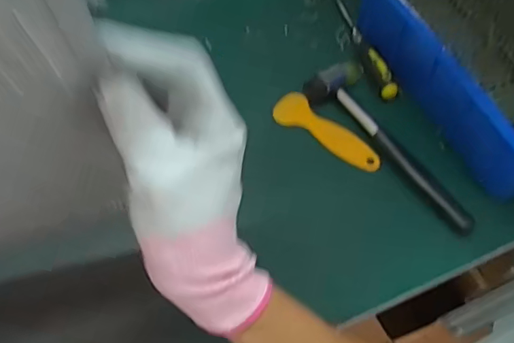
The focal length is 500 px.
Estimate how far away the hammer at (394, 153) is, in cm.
51.3
